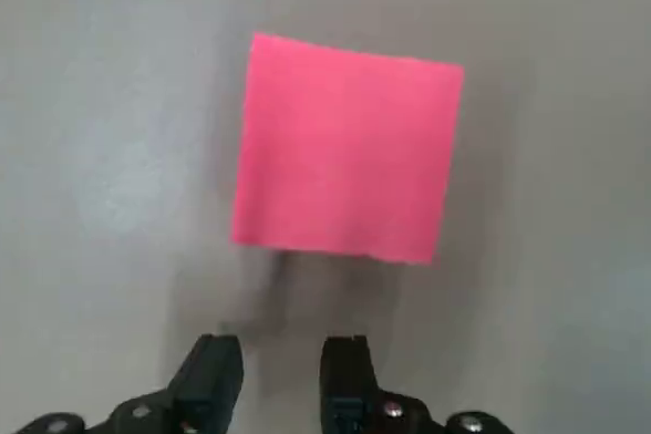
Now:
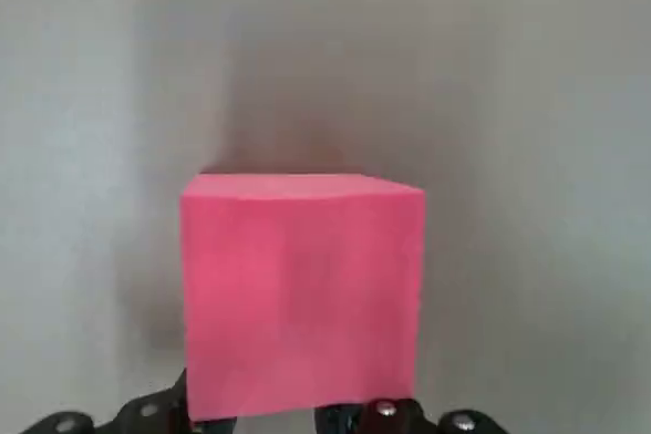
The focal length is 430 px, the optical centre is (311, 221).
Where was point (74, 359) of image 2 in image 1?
out of view
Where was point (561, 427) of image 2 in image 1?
out of view
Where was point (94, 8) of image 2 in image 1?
out of view
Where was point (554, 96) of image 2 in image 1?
out of view
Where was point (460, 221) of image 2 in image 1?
out of view
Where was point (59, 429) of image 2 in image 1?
on the gripper
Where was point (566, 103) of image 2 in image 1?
out of view
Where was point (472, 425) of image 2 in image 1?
on the gripper
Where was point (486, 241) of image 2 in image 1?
out of view
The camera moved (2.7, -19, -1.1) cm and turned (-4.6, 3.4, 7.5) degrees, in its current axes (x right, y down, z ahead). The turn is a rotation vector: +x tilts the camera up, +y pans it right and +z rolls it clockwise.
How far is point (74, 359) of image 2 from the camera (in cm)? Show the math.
Match in image 1: out of view, so can't triangulate
Estimated depth ≈ 15.8 cm
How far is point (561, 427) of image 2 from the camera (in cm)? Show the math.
Match in image 1: out of view, so can't triangulate
Estimated depth ≈ 21.1 cm
